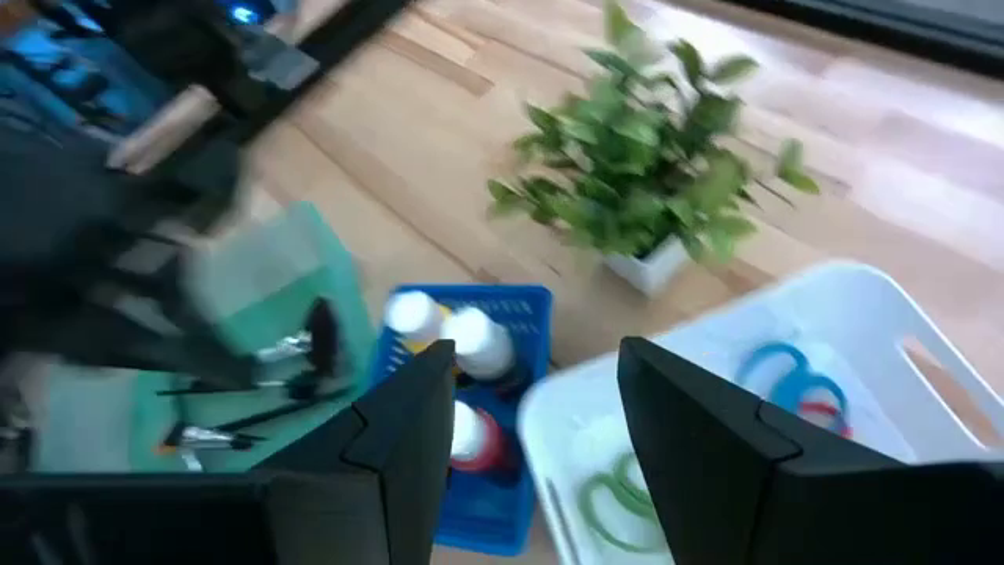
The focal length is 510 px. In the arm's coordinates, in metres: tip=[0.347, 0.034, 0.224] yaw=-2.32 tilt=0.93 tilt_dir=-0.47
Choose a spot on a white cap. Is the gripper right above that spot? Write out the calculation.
White cap: pixel (468, 424)
Spot straight below the gripper: (655, 495)
Gap right in the image ≈ -0.080 m
Gap up in the image ≈ 0.027 m
Image right, in the arm's axes = (cos(yaw), sin(yaw)) = (cos(-2.32), sin(-2.32)) = (-0.681, -0.732)
Image up, in the arm's axes = (-sin(yaw), cos(yaw)) = (0.732, -0.681)
Move = gap right × image right + gap up × image up = -0.080 × (-0.681, -0.732) + 0.027 × (0.732, -0.681) = (0.074, 0.040) m
New position = tip + move = (0.347, 0.034) + (0.074, 0.040) = (0.421, 0.074) m
Distance to move = √(0.074² + 0.040²) = 0.084 m
Lined up (within 0.02 m)? 0.084 ≥ 0.02, so no
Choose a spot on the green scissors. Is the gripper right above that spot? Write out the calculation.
Green scissors: pixel (615, 481)
Spot straight below the gripper: (655, 495)
Gap right in the image ≈ -0.021 m
Gap up in the image ≈ 0.008 m
Image right, in the arm's axes = (cos(yaw), sin(yaw)) = (cos(-2.32), sin(-2.32)) = (-0.681, -0.732)
Image up, in the arm's axes = (-sin(yaw), cos(yaw)) = (0.732, -0.681)
Move = gap right × image right + gap up × image up = -0.021 × (-0.681, -0.732) + 0.008 × (0.732, -0.681) = (0.020, 0.010) m
New position = tip + move = (0.347, 0.034) + (0.020, 0.010) = (0.367, 0.044) m
Distance to move = √(0.020² + 0.010²) = 0.022 m
Lined up (within 0.02 m)? 0.022 ≥ 0.02, so no
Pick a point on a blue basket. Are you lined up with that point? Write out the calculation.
Blue basket: pixel (487, 512)
Spot straight below the gripper: (655, 495)
Gap right in the image ≈ -0.102 m
Gap up in the image ≈ -0.006 m
Image right, in the arm's axes = (cos(yaw), sin(yaw)) = (cos(-2.32), sin(-2.32)) = (-0.681, -0.732)
Image up, in the arm's axes = (-sin(yaw), cos(yaw)) = (0.732, -0.681)
Move = gap right × image right + gap up × image up = -0.102 × (-0.681, -0.732) + (-0.006) × (0.732, -0.681) = (0.065, 0.079) m
New position = tip + move = (0.347, 0.034) + (0.065, 0.079) = (0.412, 0.113) m
Distance to move = √(0.065² + 0.079²) = 0.102 m
Lined up (within 0.02 m)? 0.102 ≥ 0.02, so no
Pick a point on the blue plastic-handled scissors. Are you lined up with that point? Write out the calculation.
Blue plastic-handled scissors: pixel (803, 379)
Spot straight below the gripper: (655, 495)
Gap right in the image ≈ 0.093 m
Gap up in the image ≈ 0.057 m
Image right, in the arm's axes = (cos(yaw), sin(yaw)) = (cos(-2.32), sin(-2.32)) = (-0.681, -0.732)
Image up, in the arm's axes = (-sin(yaw), cos(yaw)) = (0.732, -0.681)
Move = gap right × image right + gap up × image up = 0.093 × (-0.681, -0.732) + 0.057 × (0.732, -0.681) = (-0.022, -0.107) m
New position = tip + move = (0.347, 0.034) + (-0.022, -0.107) = (0.325, -0.073) m
Distance to move = √((-0.022)² + (-0.107)²) = 0.109 m
Lined up (within 0.02 m)? 0.109 ≥ 0.02, so no
